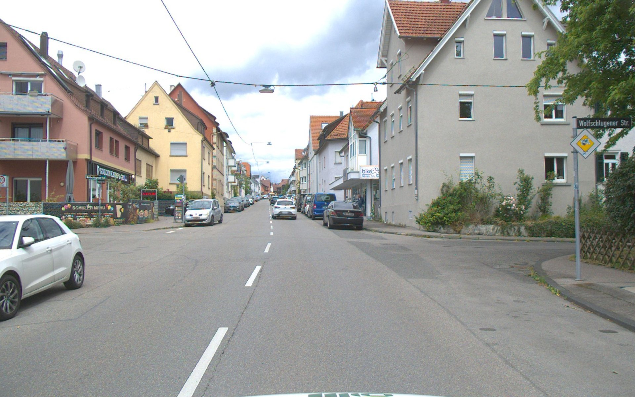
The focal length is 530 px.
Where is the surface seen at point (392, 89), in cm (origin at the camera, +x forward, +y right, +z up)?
(3194, 418, 602)

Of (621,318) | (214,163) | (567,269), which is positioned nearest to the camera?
(621,318)

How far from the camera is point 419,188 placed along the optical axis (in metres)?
26.5

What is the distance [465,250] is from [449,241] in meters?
3.80

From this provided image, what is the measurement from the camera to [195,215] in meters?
31.9

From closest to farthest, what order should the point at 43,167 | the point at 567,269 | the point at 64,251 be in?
the point at 64,251 < the point at 567,269 < the point at 43,167

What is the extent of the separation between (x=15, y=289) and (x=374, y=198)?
114 feet

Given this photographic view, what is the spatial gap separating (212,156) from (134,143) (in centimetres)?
2708

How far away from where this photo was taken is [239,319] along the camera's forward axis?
6.88 m

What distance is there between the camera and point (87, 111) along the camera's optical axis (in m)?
37.9

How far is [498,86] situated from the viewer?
26.9 meters

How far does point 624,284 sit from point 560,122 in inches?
763

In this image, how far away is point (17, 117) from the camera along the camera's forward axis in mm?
35292

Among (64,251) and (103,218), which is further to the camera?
(103,218)

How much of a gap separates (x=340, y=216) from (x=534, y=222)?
9625 mm

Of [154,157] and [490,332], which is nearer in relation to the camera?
[490,332]

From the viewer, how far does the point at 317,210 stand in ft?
130

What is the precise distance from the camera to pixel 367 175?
133ft

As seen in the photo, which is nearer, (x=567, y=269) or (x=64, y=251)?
(x=64, y=251)

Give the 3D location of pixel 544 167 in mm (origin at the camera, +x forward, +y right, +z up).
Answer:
(26935, 11201, 1347)

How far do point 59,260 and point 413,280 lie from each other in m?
6.48

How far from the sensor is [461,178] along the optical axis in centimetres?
2653

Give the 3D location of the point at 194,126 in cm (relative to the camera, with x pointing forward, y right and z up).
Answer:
(6168, -1476, 754)
